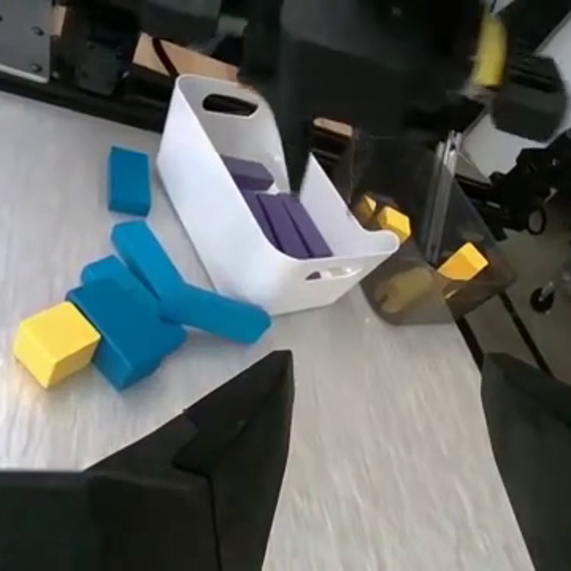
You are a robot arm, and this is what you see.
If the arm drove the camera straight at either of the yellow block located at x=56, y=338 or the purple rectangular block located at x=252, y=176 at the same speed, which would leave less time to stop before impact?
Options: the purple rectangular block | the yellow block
the yellow block
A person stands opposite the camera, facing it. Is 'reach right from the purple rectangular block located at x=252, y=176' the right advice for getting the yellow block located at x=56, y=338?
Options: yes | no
yes
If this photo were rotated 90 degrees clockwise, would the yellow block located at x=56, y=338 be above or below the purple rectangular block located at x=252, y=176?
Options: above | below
above
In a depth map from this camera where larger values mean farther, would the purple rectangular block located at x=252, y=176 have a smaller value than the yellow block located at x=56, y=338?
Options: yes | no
no
